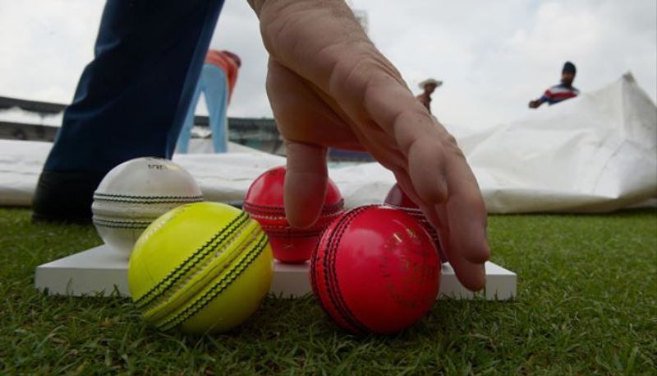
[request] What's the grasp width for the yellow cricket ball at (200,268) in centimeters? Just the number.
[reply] 7.1
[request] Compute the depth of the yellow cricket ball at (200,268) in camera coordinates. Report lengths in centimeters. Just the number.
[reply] 36.2
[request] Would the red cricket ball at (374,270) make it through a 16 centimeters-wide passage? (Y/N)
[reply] Y
